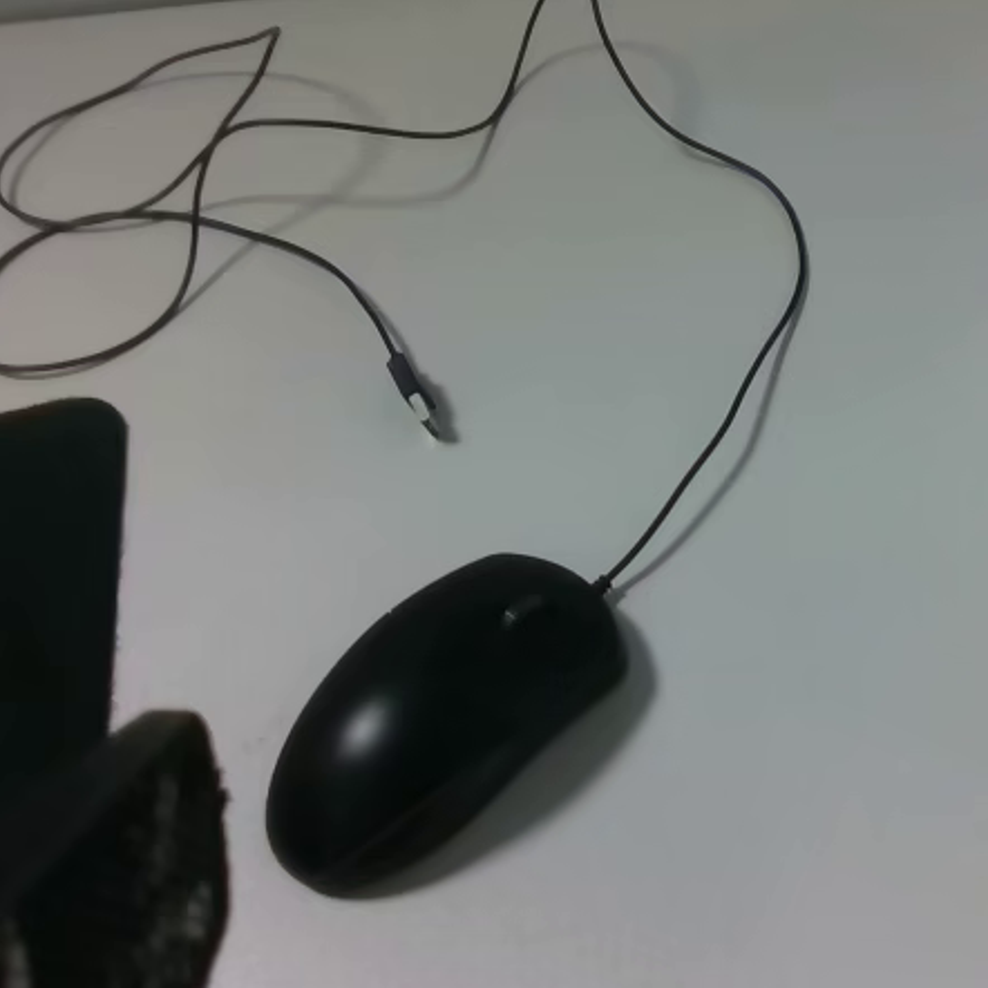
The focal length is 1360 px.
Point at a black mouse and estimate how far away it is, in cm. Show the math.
Location: (457, 687)
Edges: (278, 856), (578, 577)
Span in the image = sqrt((578 - 278)^2 + (856 - 577)^2) = 410 px
Physical span: about 11.0 cm
Depth = focal length * physical span / span in the image = 1360 * 11.0 / 410 = 36.5 cm
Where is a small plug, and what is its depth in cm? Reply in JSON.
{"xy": [403, 372], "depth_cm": 47.7}
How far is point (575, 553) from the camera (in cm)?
44.4
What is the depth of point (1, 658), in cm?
42.2
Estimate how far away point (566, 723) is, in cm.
39.3
